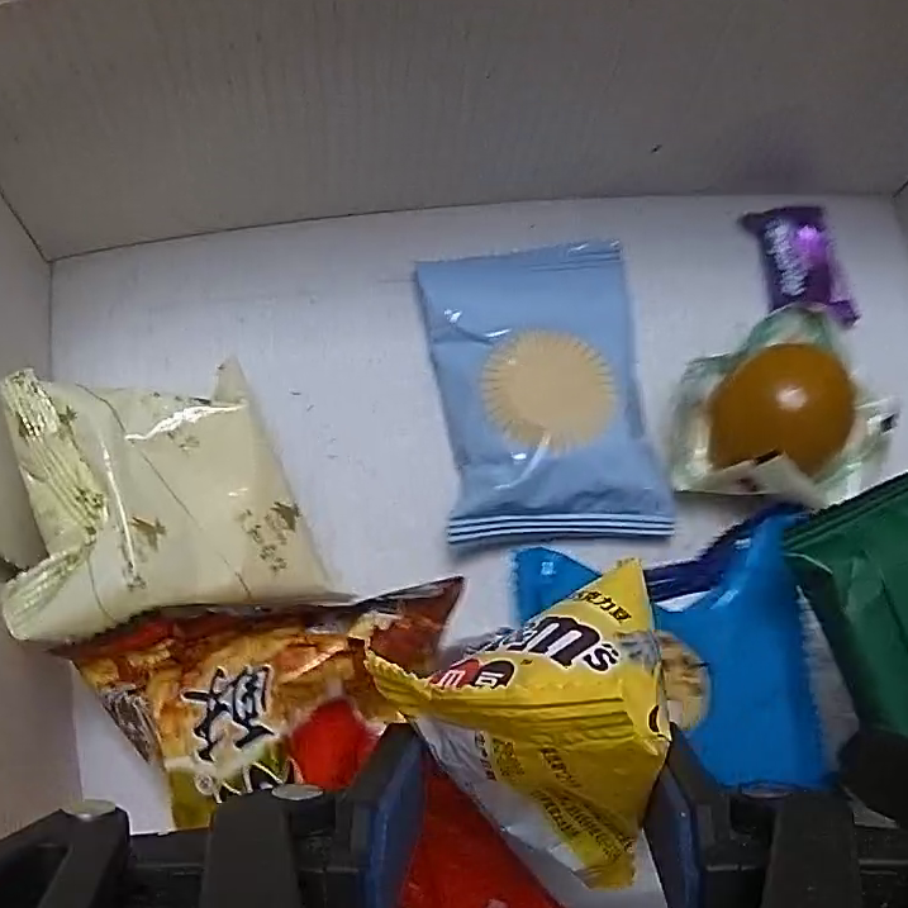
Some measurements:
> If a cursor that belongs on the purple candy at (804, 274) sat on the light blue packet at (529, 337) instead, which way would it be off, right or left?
Left.
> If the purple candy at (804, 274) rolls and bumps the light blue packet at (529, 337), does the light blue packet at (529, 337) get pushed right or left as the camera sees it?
Left.
